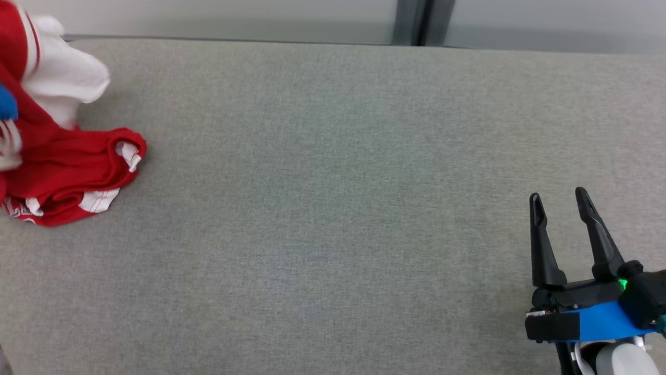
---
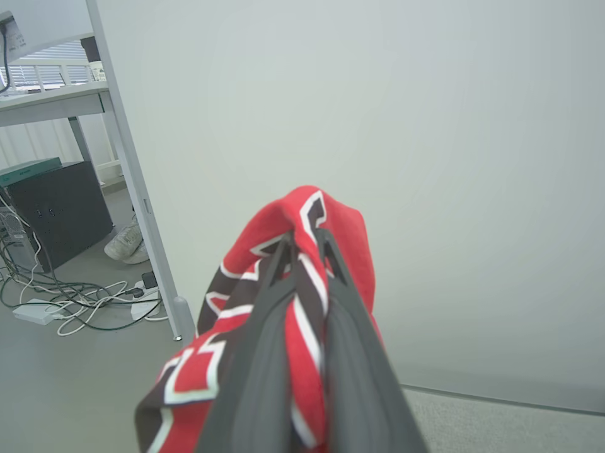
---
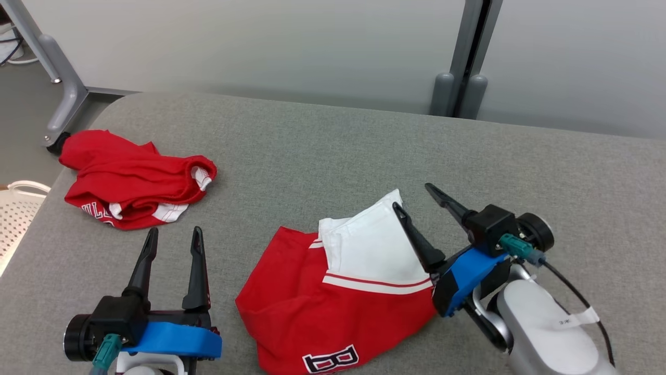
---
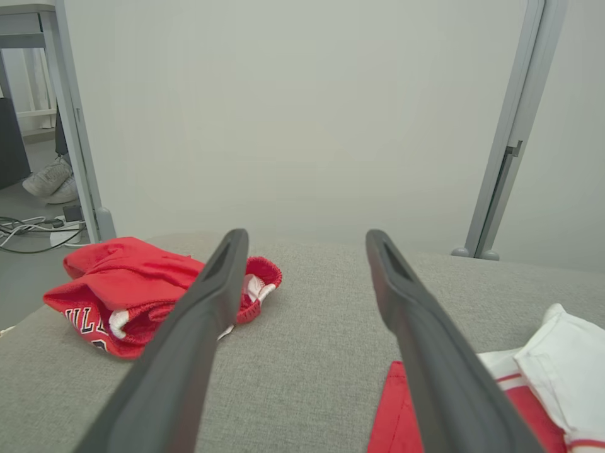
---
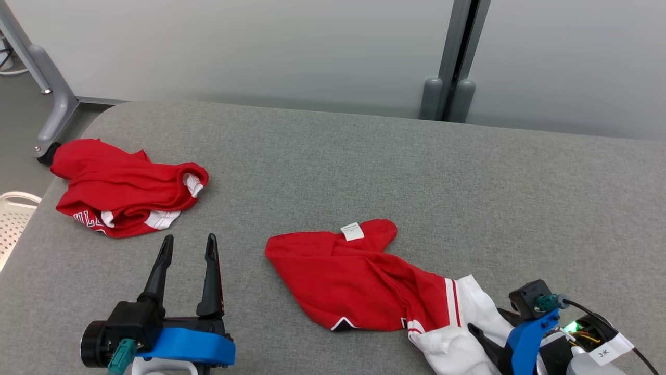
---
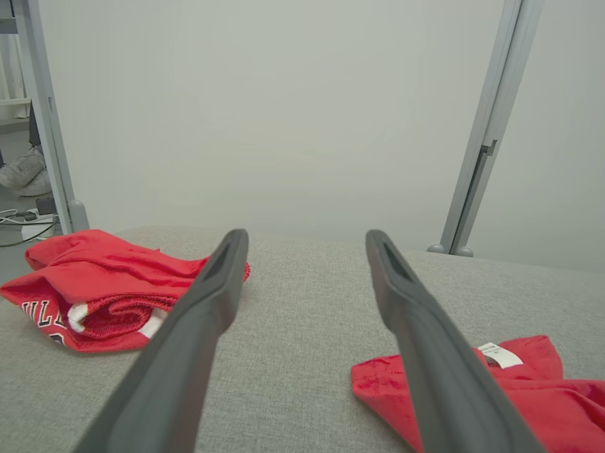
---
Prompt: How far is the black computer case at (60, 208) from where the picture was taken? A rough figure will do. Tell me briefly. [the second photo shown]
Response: Roughly 1536 mm.

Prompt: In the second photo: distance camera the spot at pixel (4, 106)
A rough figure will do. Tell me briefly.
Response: Looks like 879 mm.

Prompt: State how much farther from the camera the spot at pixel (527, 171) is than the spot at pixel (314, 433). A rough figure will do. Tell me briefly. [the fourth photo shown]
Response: 423 mm behind.

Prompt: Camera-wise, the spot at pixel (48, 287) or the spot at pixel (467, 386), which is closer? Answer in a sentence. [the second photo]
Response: The spot at pixel (467, 386) is nearer the lens.

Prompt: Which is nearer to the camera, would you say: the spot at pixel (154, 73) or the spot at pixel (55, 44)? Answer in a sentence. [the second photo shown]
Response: That's the spot at pixel (154, 73).

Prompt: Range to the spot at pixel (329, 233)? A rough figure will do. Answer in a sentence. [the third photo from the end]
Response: It's 780 mm away.

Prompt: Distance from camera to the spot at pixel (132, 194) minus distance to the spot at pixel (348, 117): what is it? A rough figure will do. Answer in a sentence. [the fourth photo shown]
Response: The spot at pixel (132, 194) sits 186 mm further back.

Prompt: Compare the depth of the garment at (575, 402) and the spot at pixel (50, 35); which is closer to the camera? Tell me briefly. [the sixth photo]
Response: The garment at (575, 402), I think.

